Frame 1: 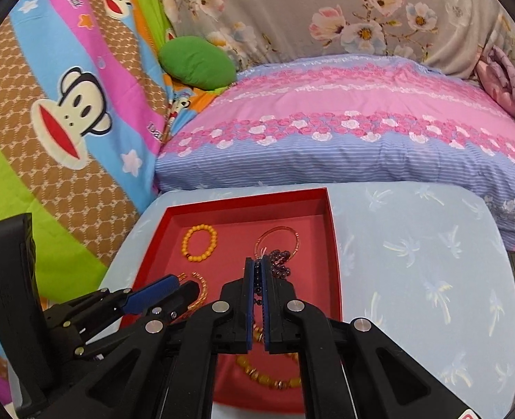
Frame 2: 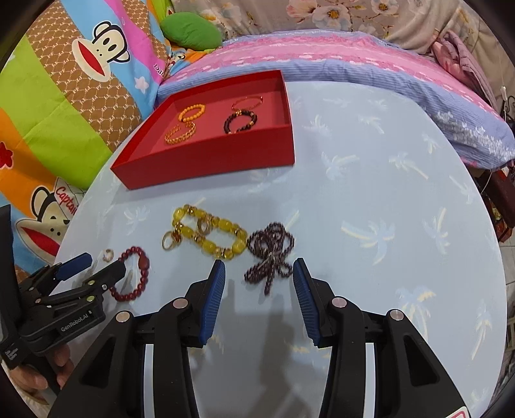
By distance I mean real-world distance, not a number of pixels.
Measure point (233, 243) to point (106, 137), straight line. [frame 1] Roughly 13.6 inches.
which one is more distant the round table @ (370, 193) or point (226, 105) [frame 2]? Point (226, 105).
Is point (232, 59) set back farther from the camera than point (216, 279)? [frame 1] Yes.
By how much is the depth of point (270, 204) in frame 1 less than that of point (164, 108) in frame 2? 1.8 inches.
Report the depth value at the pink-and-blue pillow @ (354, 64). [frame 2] Roughly 13.6 inches.
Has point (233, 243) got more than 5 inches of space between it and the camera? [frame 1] Yes.
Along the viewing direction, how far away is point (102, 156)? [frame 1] Roughly 13.3 inches.
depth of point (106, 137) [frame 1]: Roughly 13.5 inches.
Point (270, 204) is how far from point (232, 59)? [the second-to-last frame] Roughly 36.3 inches.
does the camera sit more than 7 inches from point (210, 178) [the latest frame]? Yes.
